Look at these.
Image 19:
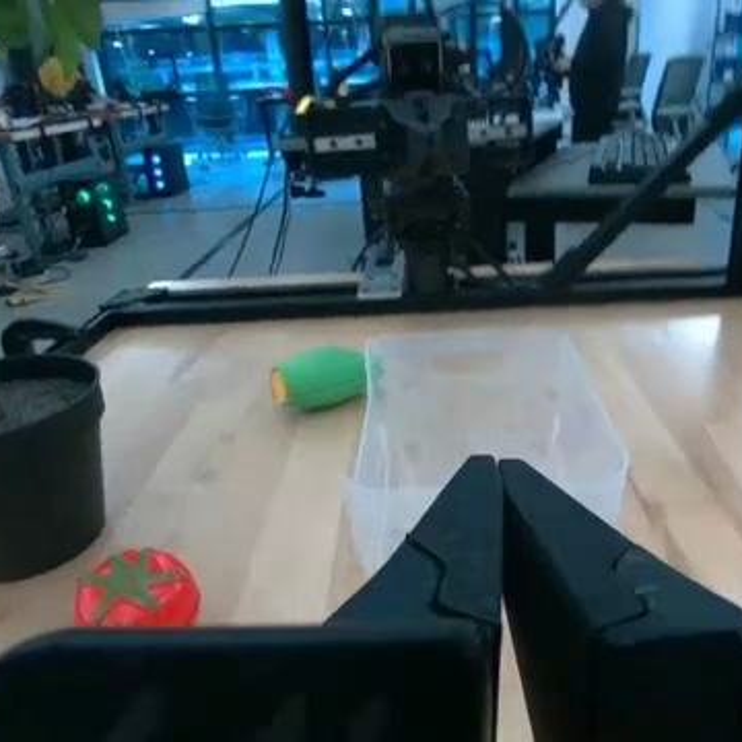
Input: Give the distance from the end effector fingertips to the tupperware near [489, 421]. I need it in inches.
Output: 15.2 inches.
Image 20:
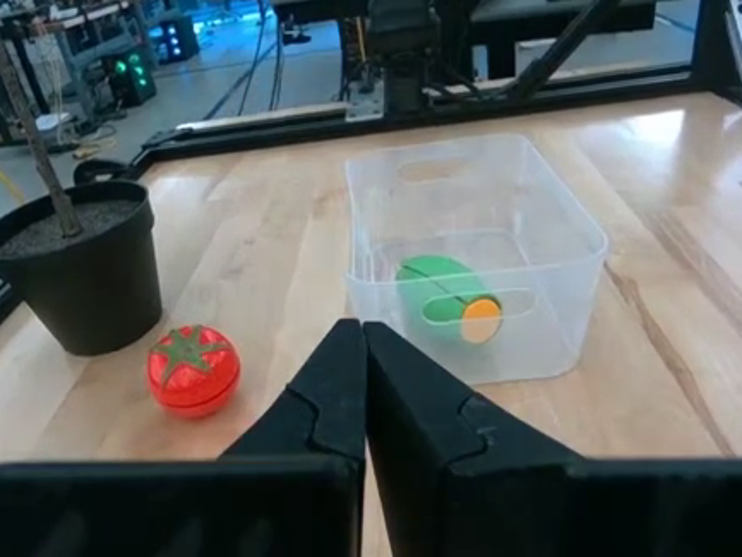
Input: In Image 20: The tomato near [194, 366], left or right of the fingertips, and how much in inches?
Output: 3.2 inches to the left.
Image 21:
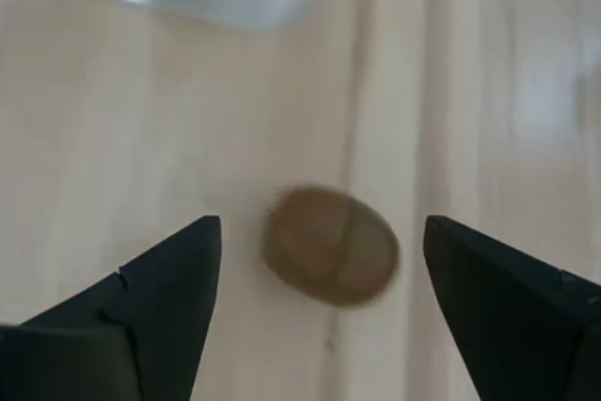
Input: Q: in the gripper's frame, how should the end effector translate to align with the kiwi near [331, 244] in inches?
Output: 0.4 inches to the right, 1.7 inches down.
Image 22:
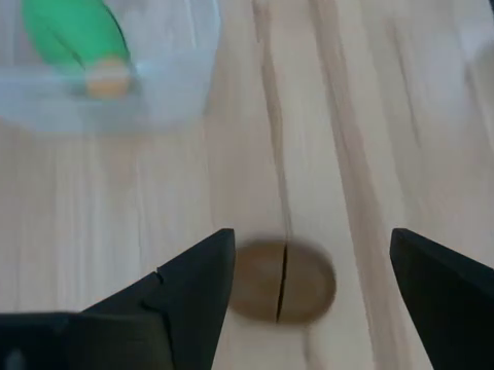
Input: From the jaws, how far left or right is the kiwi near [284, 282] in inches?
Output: 0.4 inches to the left.
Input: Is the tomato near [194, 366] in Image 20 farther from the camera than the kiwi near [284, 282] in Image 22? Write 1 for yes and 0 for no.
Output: 1
